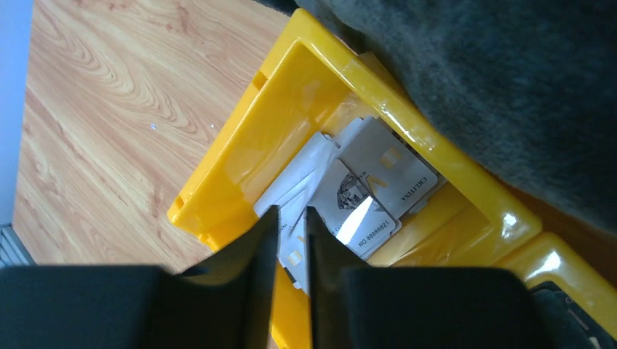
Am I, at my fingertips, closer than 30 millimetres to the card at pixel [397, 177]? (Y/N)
N.
